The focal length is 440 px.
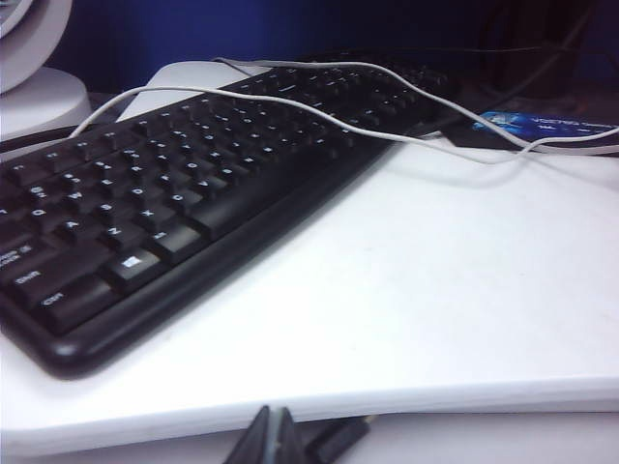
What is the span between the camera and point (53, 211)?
222 mm

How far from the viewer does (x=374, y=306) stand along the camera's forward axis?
21.7 centimetres

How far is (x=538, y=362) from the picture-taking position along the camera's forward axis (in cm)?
19.9

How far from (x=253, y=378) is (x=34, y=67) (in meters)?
0.352

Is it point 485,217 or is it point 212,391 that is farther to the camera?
point 485,217

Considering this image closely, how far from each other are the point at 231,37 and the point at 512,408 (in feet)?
1.604

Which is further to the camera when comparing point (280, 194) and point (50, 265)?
point (280, 194)

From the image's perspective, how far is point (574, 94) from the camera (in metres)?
0.494

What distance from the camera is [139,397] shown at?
0.169 metres

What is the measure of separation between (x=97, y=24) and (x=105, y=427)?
0.502 metres

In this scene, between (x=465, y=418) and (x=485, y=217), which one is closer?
(x=465, y=418)

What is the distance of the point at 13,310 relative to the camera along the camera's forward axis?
17.8cm

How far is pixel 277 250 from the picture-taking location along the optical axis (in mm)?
246

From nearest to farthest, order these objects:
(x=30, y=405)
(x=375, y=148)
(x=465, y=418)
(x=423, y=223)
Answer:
(x=30, y=405)
(x=465, y=418)
(x=423, y=223)
(x=375, y=148)

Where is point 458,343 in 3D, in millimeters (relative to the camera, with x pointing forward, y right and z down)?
(203, 65, 51)

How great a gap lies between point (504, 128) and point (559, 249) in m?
0.165

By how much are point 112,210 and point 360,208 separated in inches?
5.78

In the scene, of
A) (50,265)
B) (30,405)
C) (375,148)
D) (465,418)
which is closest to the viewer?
(30,405)

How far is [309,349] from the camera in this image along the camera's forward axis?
0.634 ft

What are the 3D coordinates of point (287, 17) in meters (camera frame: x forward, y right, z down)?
(0.511, -0.035, -0.249)

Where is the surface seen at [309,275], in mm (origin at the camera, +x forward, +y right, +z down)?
(231, -5, 23)

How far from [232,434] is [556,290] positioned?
0.182 meters

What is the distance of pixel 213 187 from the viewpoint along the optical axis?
9.64 inches
